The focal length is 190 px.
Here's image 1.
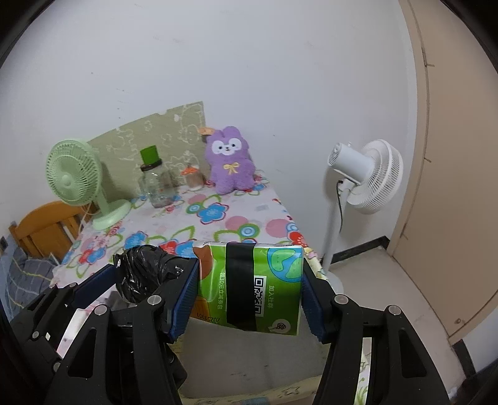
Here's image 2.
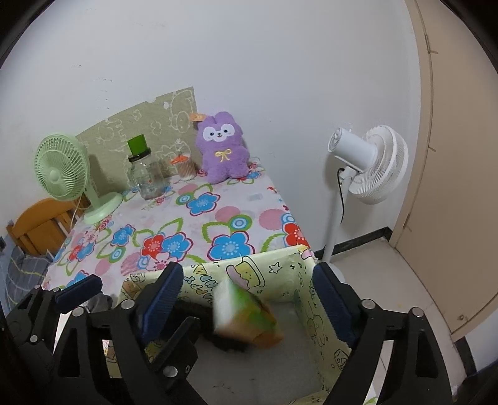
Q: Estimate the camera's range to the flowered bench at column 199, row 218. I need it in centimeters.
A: 40.4 centimetres
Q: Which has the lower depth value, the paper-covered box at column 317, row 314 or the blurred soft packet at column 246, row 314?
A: the paper-covered box
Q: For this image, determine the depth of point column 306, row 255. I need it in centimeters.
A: 16.8 centimetres
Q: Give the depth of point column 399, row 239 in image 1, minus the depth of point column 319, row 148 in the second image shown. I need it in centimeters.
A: 29.2 centimetres
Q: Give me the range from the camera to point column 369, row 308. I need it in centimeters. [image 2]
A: 6.5 centimetres
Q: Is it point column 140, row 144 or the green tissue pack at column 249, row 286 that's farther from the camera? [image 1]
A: point column 140, row 144
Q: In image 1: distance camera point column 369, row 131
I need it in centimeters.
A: 67.3 centimetres
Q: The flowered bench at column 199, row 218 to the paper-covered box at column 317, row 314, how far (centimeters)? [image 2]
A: 32.2 centimetres
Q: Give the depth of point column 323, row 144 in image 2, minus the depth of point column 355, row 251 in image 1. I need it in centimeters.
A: -46.4 centimetres
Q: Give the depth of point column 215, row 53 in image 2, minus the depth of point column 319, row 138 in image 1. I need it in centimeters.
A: -24.2 centimetres
